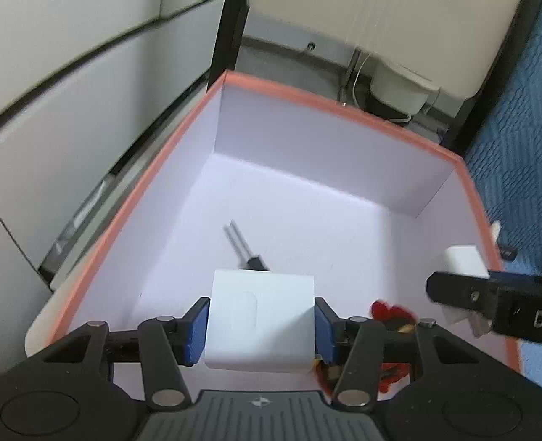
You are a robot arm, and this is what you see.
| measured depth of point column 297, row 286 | 14cm |
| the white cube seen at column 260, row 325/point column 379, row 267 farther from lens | point column 379, row 267 |
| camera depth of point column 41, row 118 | 27cm |
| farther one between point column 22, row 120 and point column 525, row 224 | point column 525, row 224 |
